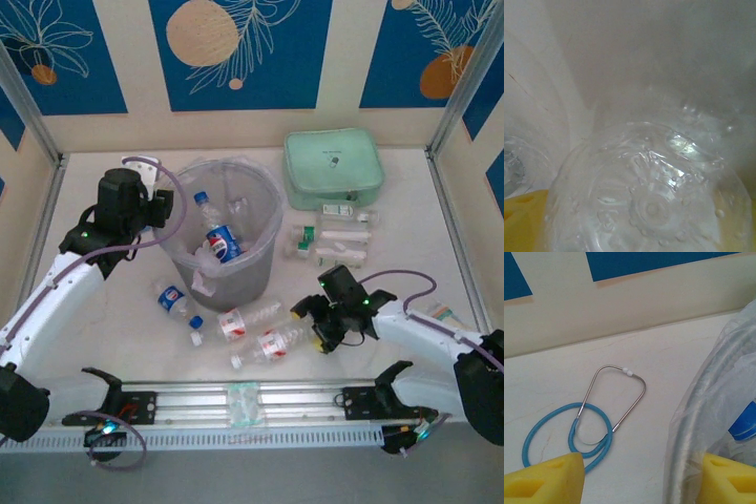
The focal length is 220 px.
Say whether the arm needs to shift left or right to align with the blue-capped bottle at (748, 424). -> right
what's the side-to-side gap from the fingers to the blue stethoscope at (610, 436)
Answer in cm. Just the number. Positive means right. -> -4
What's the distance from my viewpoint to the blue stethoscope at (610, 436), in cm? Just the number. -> 38
